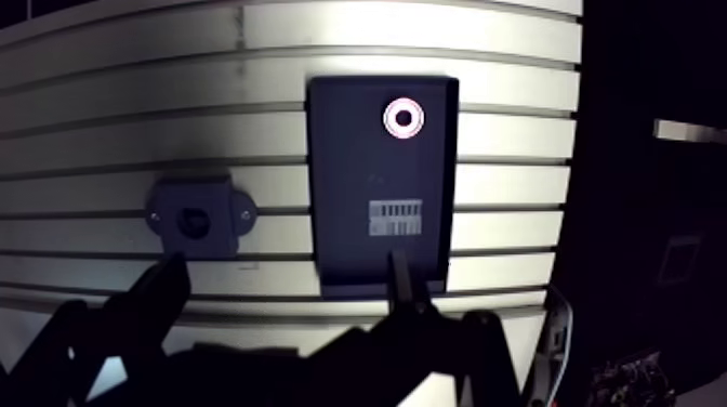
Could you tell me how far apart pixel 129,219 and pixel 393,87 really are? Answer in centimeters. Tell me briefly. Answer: distance from pixel 129,219 to pixel 393,87 is roughly 29.9 centimeters
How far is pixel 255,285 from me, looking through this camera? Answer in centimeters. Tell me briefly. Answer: The distance between the lens and pixel 255,285 is 42.5 centimeters.
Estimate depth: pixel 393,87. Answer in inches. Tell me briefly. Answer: Pixel 393,87 appears at a camera distance of 13.9 inches.
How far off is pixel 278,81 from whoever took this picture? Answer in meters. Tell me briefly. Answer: From where the picture was taken, pixel 278,81 is about 0.352 meters away.
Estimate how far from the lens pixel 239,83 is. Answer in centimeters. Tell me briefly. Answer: Measured from the camera, pixel 239,83 is 35.0 centimeters away.
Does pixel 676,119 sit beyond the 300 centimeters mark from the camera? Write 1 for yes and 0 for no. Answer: 0
